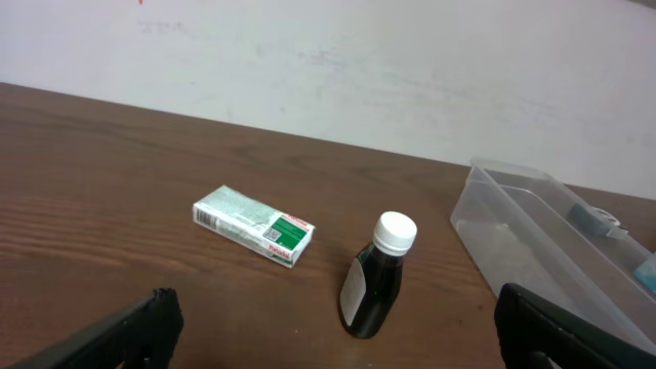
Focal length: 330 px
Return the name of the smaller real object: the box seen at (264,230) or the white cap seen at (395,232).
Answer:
The white cap.
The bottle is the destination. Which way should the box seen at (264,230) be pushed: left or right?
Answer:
Right.
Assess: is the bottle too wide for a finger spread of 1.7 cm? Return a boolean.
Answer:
True
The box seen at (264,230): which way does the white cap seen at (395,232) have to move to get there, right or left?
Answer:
Left.
